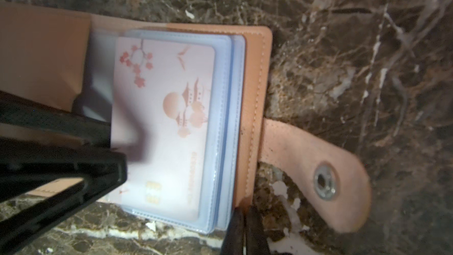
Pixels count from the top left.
The whitish credit card at (x=164, y=118) is the target; the vertical direction the tan card holder at (x=254, y=69) needs to travel in the image is down.
Sideways direction for the whitish credit card at (x=164, y=118) to reach alignment with the gripper, in image terms: right.
In this photo, the way the tan card holder at (x=254, y=69) must go, left or right, to reach the whitish credit card at (x=164, y=118) is left.
